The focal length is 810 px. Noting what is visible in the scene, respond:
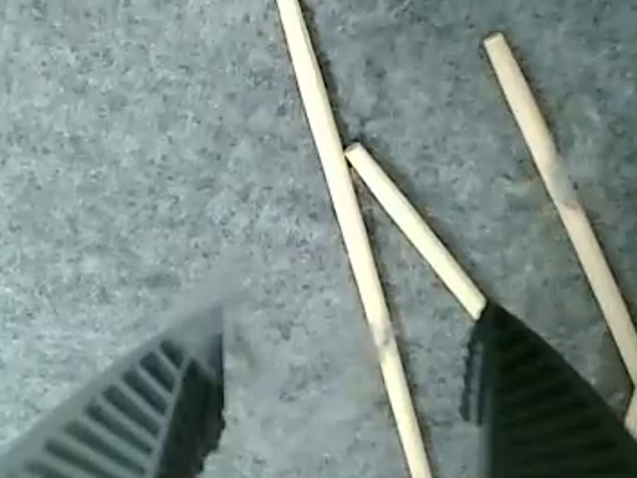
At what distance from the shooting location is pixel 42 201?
0.634 feet

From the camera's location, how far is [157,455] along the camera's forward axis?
0.10 meters

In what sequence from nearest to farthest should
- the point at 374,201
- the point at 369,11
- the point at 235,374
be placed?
the point at 369,11, the point at 374,201, the point at 235,374

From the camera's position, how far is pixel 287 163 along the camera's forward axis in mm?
192

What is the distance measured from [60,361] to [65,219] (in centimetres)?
4.2

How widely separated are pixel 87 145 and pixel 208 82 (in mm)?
32

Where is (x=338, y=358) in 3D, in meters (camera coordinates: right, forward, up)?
(0.005, 0.218, -0.032)

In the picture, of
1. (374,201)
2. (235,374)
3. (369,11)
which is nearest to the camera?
(369,11)

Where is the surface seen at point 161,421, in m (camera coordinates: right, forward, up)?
(-0.020, 0.103, -0.023)

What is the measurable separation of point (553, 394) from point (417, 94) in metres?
0.10

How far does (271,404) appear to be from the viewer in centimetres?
22.3

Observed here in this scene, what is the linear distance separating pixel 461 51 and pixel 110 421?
0.12m

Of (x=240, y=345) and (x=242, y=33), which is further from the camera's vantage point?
(x=240, y=345)

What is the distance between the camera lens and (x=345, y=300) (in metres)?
0.21

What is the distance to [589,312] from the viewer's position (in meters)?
0.22

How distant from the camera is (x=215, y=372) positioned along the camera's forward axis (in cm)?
11.4

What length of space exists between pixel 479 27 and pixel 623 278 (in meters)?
0.08

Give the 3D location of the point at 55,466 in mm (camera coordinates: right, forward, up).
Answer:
(-31, 95, -26)

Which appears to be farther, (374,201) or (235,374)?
(235,374)

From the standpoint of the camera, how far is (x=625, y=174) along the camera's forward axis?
19.8 centimetres

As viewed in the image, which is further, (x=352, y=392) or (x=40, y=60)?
(x=352, y=392)

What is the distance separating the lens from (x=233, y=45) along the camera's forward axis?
0.18 m

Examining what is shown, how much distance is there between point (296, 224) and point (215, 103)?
0.04 m
